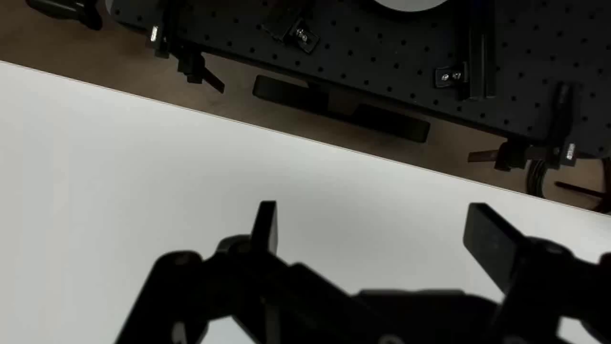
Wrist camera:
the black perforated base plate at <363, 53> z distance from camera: 18.6 in
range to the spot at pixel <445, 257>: 18.8 in
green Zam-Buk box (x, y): not in this picture
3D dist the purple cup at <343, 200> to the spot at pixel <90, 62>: no purple cup in this image
